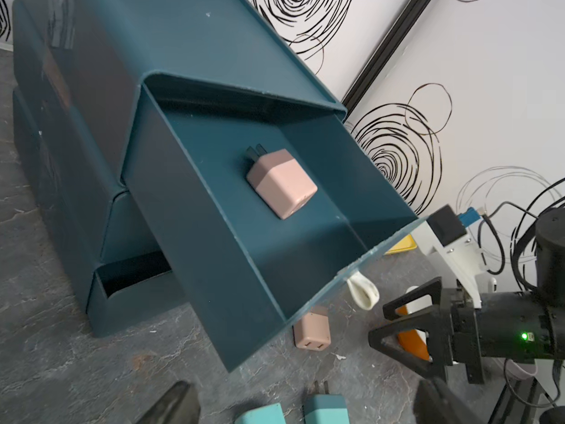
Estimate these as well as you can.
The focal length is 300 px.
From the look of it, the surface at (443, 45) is twenty-eight inches from the camera.
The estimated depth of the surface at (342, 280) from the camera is seven inches.
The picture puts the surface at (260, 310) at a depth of five inches.
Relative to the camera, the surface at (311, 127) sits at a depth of twelve inches.
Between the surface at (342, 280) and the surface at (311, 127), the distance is seven inches.
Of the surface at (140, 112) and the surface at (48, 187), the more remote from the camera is the surface at (48, 187).
